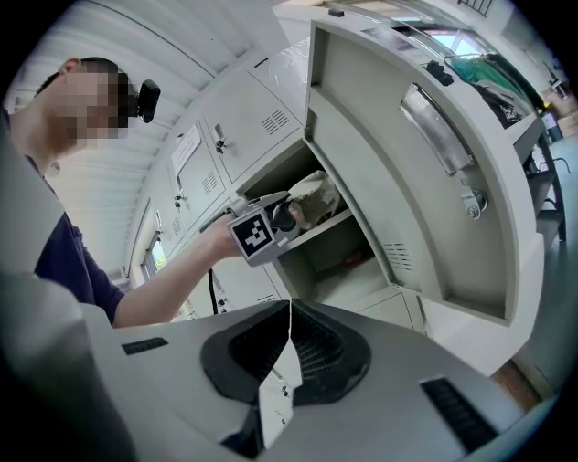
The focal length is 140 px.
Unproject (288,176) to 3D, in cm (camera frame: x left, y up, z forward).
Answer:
(0.2, 20.0, 48.6)

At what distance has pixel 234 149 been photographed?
1.252 ft

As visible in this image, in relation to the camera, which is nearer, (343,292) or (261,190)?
(343,292)

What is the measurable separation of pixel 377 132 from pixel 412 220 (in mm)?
125

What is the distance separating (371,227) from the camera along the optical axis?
273mm

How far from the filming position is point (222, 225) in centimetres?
19.1

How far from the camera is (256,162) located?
358 mm

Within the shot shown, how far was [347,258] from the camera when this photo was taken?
0.589 meters

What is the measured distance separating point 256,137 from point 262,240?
13.30 inches

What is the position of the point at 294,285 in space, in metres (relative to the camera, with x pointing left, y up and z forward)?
(-0.018, -0.163, 0.397)

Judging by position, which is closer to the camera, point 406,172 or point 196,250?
point 406,172

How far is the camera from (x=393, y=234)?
0.696 ft

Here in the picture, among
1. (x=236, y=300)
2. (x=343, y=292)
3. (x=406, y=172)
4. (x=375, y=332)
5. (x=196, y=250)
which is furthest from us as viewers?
(x=236, y=300)

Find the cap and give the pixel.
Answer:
(313, 193)

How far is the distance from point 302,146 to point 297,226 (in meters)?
0.238

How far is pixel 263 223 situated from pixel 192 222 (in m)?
0.451

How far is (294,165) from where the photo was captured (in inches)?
16.88

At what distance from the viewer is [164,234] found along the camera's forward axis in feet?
1.902
